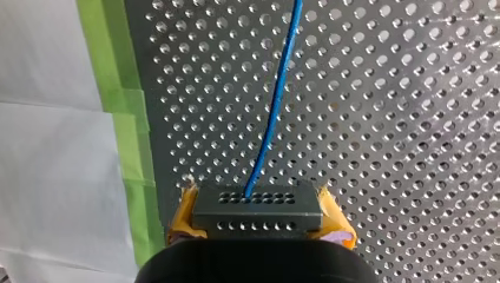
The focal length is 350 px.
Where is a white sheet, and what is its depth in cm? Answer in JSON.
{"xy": [53, 146], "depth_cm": 42.8}
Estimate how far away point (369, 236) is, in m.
0.380
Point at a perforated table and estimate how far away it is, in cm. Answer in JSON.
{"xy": [400, 118], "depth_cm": 32.3}
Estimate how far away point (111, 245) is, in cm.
47.3
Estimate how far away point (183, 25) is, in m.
0.333
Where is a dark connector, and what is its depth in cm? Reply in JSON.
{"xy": [257, 204], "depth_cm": 11.7}
